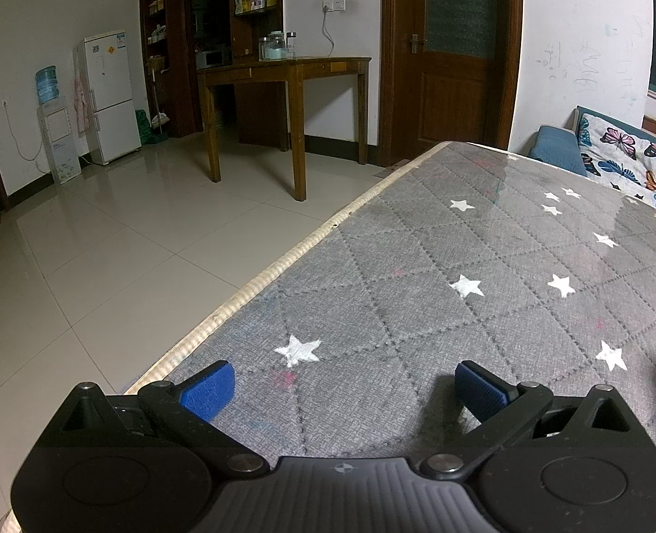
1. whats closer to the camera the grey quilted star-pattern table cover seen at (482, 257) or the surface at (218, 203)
The grey quilted star-pattern table cover seen at (482, 257).
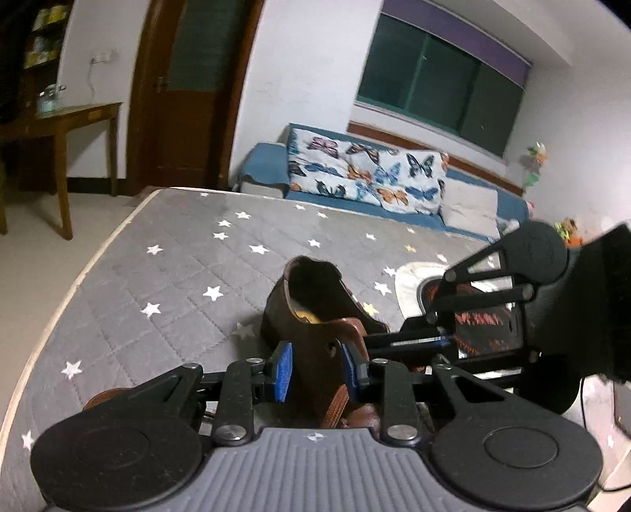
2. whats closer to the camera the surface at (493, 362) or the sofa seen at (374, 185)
The surface at (493, 362).
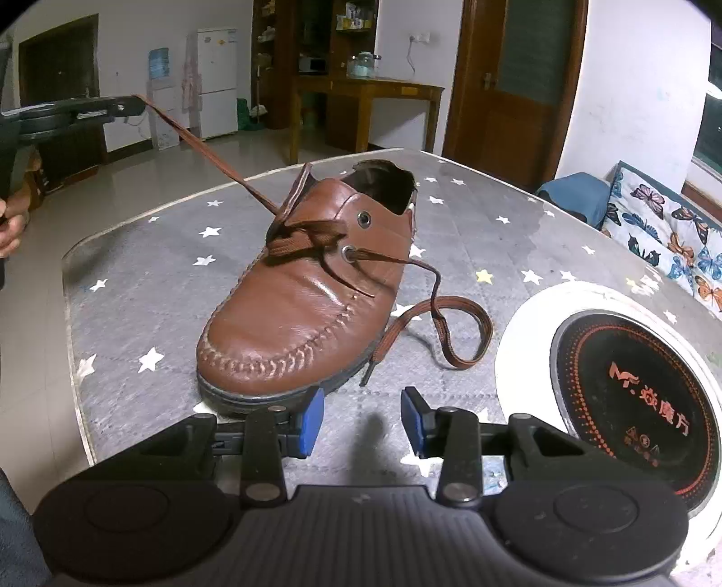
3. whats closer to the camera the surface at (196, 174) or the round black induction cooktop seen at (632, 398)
The round black induction cooktop seen at (632, 398).
